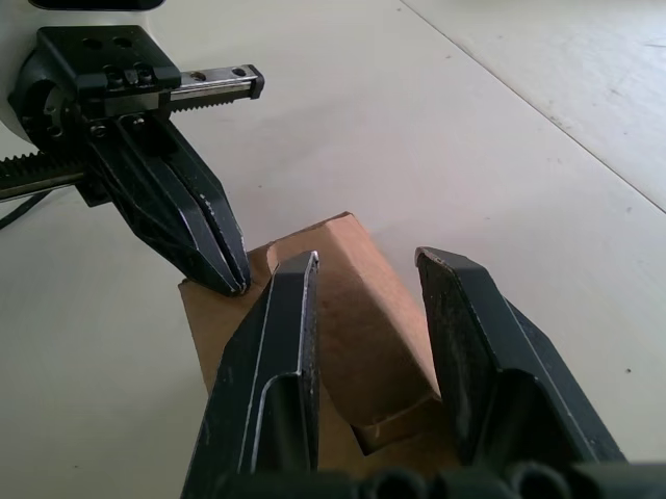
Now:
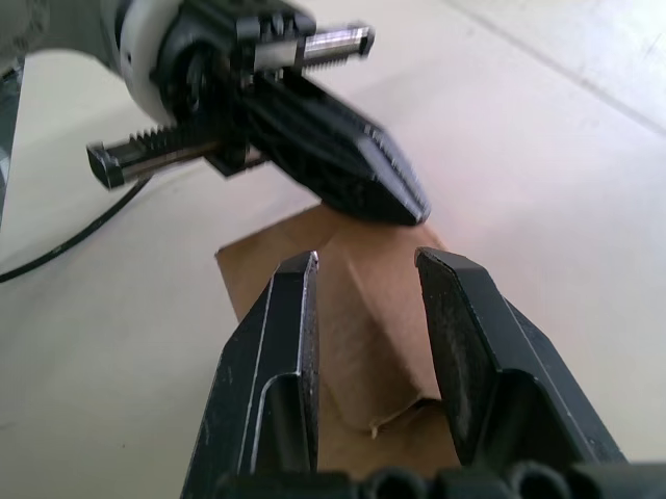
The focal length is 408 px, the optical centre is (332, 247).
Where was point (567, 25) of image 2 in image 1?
[541, 59]
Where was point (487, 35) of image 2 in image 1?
[465, 61]
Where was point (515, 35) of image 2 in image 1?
[492, 64]
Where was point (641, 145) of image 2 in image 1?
[599, 183]
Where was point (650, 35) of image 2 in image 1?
[614, 78]
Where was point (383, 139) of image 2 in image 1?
moved
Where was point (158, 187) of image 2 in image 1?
hidden
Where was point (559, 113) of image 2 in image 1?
[527, 146]
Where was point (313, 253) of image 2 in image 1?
on the gripper
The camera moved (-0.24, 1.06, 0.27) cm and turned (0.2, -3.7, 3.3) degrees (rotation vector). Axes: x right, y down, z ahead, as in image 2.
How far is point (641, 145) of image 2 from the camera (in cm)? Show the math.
In image 1: (599, 183)
Lens distortion: too large to triangulate
Depth by eye ≈ 21.0 cm
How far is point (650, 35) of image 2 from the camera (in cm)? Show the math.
In image 1: (614, 78)
Lens distortion: too large to triangulate
Depth by eye ≈ 26.0 cm
